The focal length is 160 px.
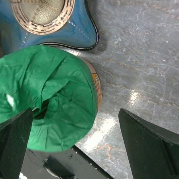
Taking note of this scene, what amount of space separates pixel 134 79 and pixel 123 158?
0.13 m

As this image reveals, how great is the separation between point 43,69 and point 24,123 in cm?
4.8

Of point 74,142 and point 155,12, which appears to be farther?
point 155,12

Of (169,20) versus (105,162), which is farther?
(105,162)

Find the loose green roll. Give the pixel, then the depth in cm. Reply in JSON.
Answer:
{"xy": [40, 97], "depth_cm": 13.4}

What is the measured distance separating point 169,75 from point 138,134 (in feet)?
0.52

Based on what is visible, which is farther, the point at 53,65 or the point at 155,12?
the point at 155,12

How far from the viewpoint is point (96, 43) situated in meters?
0.20

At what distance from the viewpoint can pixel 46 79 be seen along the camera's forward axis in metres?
0.13

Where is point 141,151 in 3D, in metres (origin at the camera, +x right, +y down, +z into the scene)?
(0.033, 0.040, 0.102)

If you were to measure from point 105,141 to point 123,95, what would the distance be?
0.08 metres

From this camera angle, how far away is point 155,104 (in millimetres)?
243

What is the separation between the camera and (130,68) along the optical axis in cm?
24.0

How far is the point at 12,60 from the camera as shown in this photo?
5.46 inches

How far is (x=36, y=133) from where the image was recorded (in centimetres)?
15.1

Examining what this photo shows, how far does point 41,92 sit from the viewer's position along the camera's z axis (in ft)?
0.43

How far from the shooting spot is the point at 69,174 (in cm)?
27.8

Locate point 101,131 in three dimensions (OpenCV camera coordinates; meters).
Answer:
(0.020, 0.071, 0.262)
